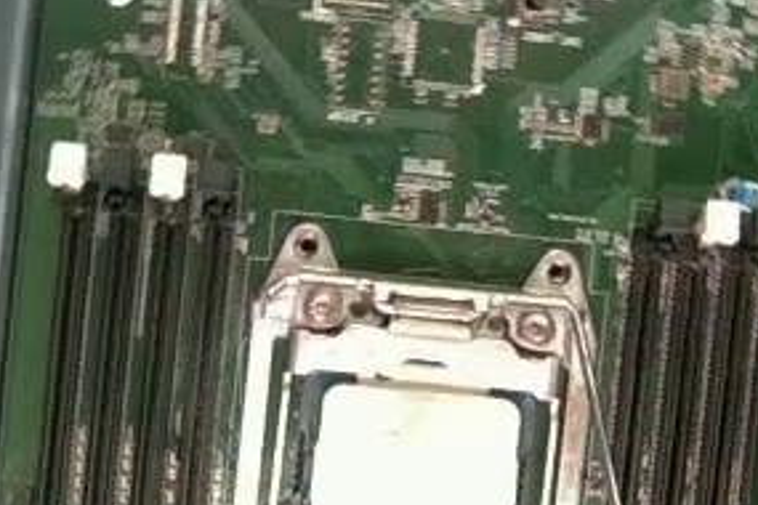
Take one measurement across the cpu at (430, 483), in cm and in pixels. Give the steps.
Actual size ≈ 4.5 cm
Edge pixels: (310, 473), (519, 491)
Size in pixels = sqrt((519 - 310)^2 + (491 - 473)^2) = 210 px
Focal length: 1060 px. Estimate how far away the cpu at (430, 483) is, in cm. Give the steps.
Distance from the camera = focal length * actual size / size in pixels = 1060 * 4.5 / 210 = 22.7 cm
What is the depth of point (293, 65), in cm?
23.2
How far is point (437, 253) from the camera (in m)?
0.233
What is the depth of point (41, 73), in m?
0.230
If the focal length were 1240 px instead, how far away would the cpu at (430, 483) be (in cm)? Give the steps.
Distance from the camera = focal length * actual size / size in pixels = 1240 * 4.5 / 210 = 26.6 cm
